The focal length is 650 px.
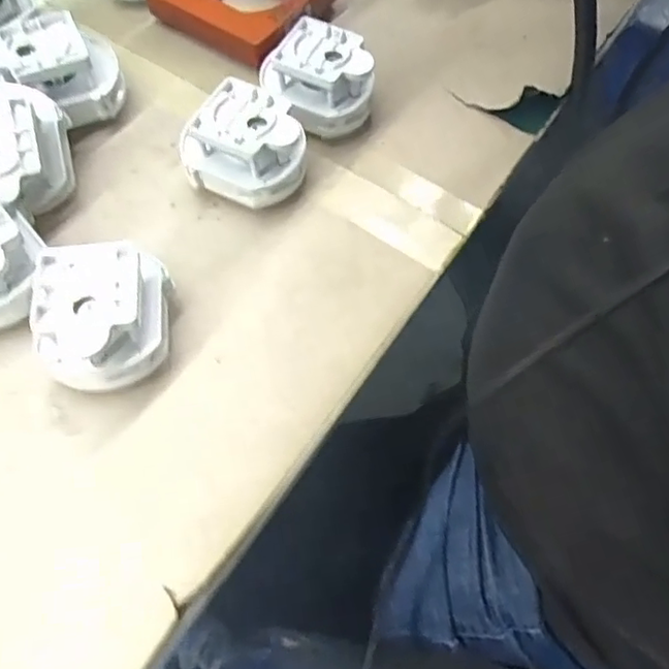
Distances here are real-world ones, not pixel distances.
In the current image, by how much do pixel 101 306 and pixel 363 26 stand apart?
290 mm

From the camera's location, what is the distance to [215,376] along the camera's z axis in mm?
340

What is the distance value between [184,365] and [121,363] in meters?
0.036

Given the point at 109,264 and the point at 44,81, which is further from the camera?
the point at 44,81

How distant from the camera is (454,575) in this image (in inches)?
17.88

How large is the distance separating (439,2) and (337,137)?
0.518ft

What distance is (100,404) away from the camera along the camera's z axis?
1.083 ft

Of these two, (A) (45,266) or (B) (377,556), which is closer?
(A) (45,266)

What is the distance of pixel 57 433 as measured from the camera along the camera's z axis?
1.062ft

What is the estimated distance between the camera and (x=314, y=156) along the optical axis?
0.397 meters

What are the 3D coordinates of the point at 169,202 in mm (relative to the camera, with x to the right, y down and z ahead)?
(-95, -77, 382)

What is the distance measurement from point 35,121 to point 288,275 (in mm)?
155

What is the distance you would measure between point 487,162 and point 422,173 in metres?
0.044

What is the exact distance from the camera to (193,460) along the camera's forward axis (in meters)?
0.318

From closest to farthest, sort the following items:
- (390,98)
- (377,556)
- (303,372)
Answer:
(303,372)
(390,98)
(377,556)

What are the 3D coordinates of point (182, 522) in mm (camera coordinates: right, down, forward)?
(-66, 82, 303)

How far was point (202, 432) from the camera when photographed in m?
0.326

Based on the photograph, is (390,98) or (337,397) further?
(390,98)

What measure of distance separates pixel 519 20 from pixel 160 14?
25.9 centimetres

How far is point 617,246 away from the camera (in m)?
0.314

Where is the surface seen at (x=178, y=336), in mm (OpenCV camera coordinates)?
(-81, 0, 350)

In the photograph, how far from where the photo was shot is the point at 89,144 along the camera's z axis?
399 mm

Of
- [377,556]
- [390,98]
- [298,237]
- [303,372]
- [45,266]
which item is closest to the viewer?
[45,266]
